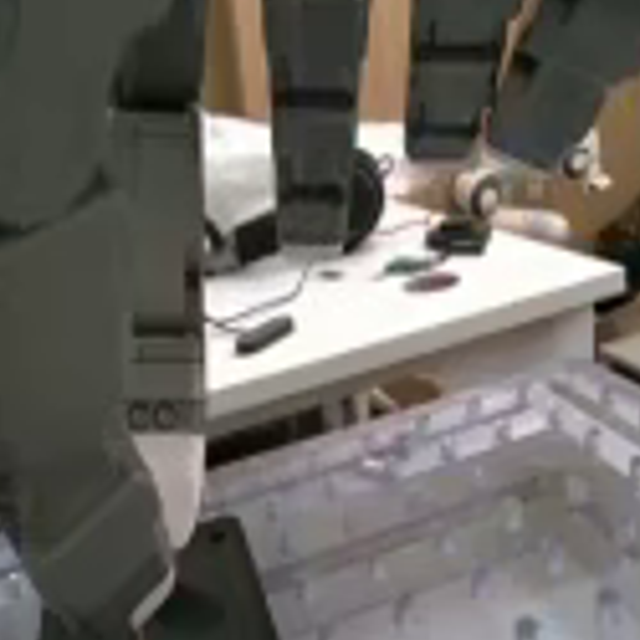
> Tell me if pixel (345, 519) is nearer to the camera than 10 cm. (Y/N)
N
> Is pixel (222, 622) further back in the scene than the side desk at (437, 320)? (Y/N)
N
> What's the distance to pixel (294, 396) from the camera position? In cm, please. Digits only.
60.2
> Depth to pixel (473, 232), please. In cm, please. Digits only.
84.4
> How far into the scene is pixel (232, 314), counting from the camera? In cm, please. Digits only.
74.8
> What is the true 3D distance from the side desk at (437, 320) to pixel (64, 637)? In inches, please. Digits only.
18.8
